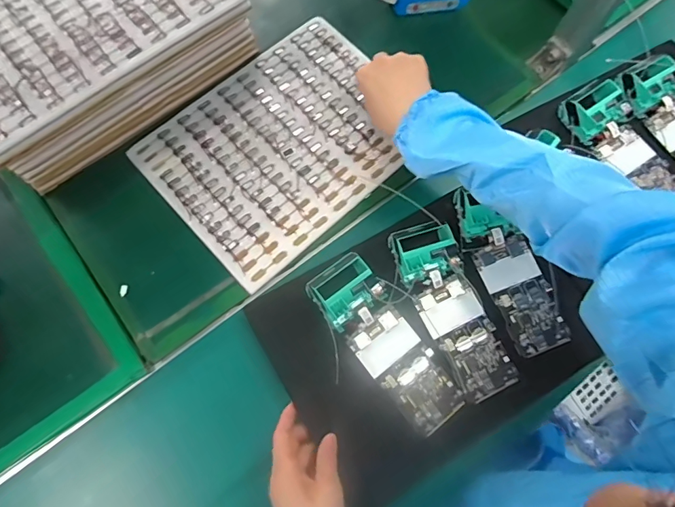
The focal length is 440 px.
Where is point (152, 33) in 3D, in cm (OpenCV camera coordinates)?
(-19.7, -23.4, 46.5)

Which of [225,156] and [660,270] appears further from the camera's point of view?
[225,156]

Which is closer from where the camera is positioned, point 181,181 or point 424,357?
point 424,357

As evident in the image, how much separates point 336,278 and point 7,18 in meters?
0.45

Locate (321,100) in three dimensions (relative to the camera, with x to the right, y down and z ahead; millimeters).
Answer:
(-20, -195, 557)

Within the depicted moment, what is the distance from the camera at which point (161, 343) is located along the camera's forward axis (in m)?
0.47

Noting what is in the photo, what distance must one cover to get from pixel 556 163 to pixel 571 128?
9.10 inches

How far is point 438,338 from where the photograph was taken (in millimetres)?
476

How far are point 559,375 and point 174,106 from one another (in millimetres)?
544

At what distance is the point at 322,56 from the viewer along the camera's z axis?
22.83 inches

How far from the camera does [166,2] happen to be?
0.47 meters

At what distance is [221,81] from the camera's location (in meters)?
0.57

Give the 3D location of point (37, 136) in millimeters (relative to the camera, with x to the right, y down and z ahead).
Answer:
(-302, -118, 439)

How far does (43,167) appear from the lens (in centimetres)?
48.8

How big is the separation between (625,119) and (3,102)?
70.4 cm

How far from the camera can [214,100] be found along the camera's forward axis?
0.56m

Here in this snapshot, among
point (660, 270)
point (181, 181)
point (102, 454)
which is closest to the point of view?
point (660, 270)

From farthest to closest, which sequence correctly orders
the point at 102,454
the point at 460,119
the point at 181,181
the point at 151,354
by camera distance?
1. the point at 102,454
2. the point at 181,181
3. the point at 151,354
4. the point at 460,119

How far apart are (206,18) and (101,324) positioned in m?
0.35

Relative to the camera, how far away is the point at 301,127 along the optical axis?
544 millimetres

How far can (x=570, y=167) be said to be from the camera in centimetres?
37.1

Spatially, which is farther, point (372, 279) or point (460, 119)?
point (372, 279)

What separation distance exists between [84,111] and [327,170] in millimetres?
268
